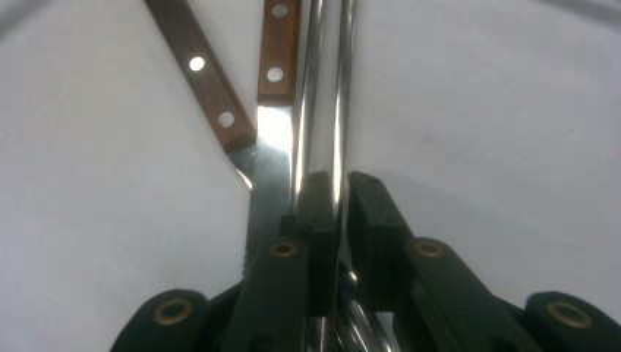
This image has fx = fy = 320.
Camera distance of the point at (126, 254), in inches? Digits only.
4.6

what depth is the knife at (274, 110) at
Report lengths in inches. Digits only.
4.6

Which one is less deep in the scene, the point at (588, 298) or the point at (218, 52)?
point at (588, 298)

